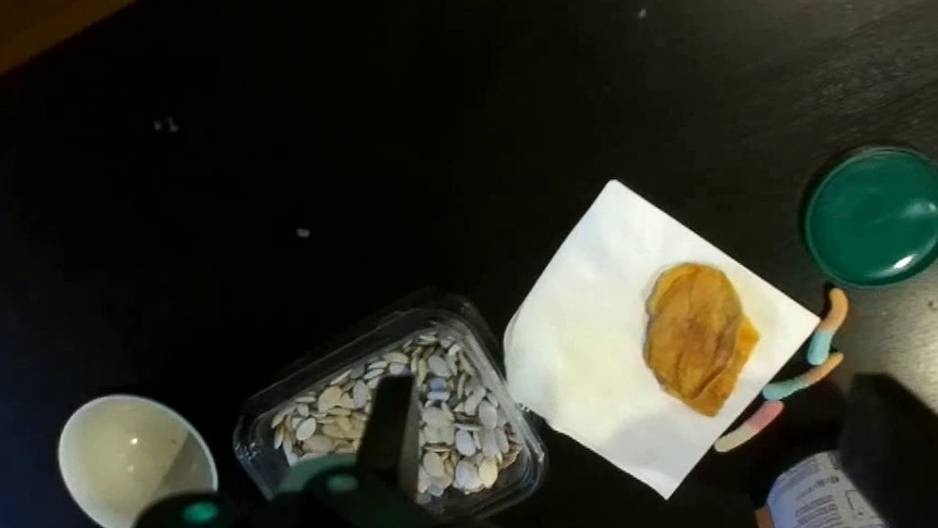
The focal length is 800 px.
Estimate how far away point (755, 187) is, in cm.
49.7
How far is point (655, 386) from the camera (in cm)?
54.6
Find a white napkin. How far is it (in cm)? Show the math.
Position in the image: (580, 376)
Opposite edges: (541, 273), (741, 410)
Apparent span = sqrt((741 - 541)^2 + (410 - 273)^2) = 242 px
Actual span: about 16.6 cm
Depth = focal length * actual span / apparent span = 800 * 16.6 / 242 = 54.9 cm
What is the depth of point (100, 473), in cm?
57.8
